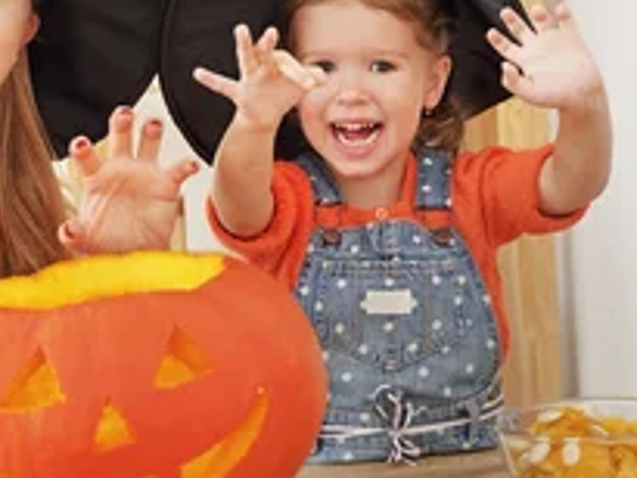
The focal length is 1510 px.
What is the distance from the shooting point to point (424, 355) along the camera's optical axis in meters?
1.54

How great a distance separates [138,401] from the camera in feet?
3.04

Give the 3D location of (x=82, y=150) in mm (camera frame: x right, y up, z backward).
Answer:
(-184, 69, -1182)

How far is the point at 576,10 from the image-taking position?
2233 mm

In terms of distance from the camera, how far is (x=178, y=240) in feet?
7.59

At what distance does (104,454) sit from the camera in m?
0.93

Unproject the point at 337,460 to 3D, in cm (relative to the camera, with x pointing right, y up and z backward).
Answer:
(2, -21, -146)

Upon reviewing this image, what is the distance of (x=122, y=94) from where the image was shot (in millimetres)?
1599

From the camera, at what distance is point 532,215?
1581mm

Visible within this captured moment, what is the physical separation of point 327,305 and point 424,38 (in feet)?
0.96

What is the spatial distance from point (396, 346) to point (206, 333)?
0.60 metres

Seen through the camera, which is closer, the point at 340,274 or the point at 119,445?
the point at 119,445

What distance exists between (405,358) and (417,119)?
25 cm

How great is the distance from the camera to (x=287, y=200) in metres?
1.55

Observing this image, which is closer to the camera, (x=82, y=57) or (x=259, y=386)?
(x=259, y=386)

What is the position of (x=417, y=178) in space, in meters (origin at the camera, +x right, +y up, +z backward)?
(0.11, 0.06, -1.60)

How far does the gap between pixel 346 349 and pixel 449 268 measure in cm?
14

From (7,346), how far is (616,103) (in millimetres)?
1284

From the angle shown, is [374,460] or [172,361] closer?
[172,361]

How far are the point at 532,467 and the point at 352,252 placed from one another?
1.88 feet

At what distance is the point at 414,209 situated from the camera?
1.59m

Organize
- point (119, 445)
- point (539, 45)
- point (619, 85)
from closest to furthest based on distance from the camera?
point (119, 445), point (539, 45), point (619, 85)

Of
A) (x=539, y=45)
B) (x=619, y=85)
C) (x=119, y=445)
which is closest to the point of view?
(x=119, y=445)
